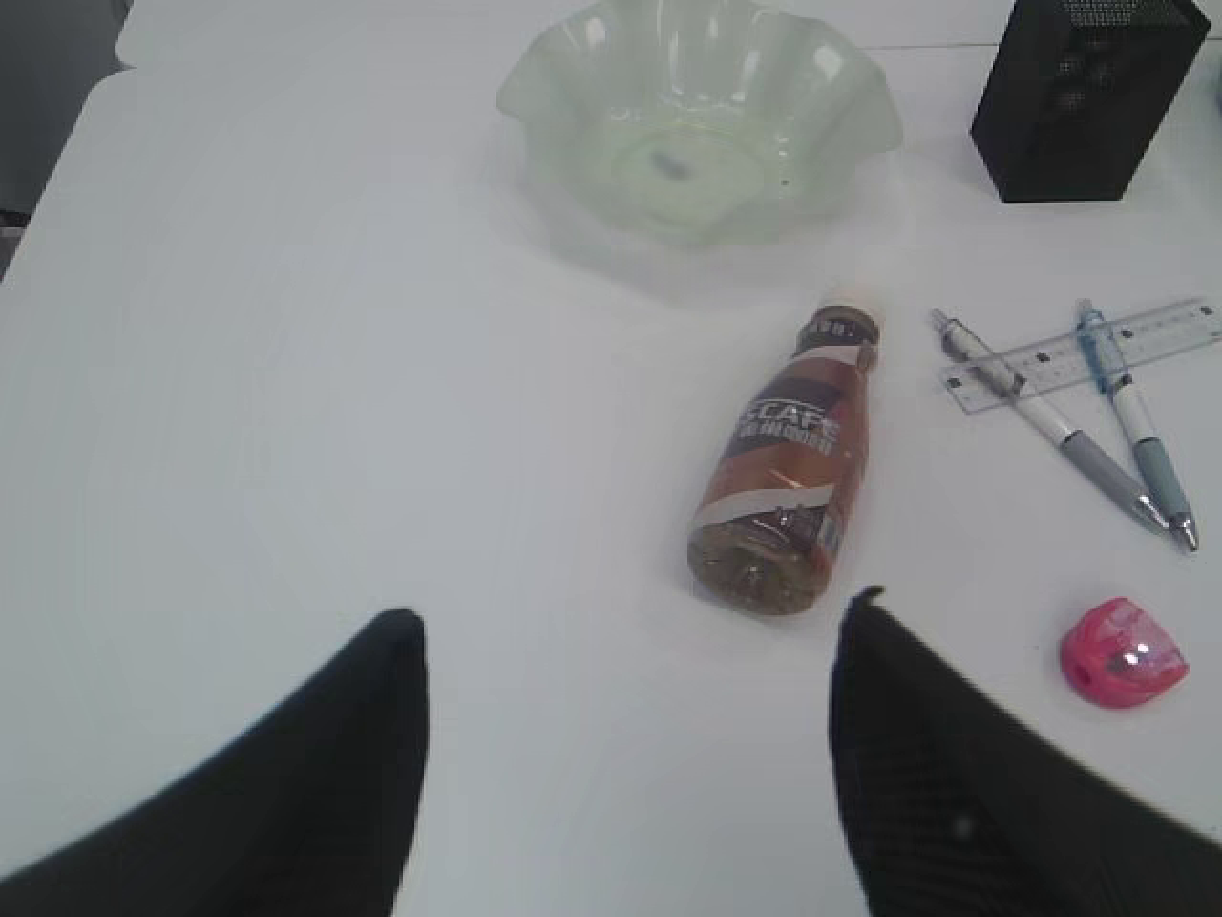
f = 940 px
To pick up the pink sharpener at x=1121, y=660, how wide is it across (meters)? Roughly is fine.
0.04 m.

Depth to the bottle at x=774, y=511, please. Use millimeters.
353 mm.

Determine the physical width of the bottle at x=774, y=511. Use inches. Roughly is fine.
2 in.

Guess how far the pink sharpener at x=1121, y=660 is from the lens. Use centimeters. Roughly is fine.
36 cm.

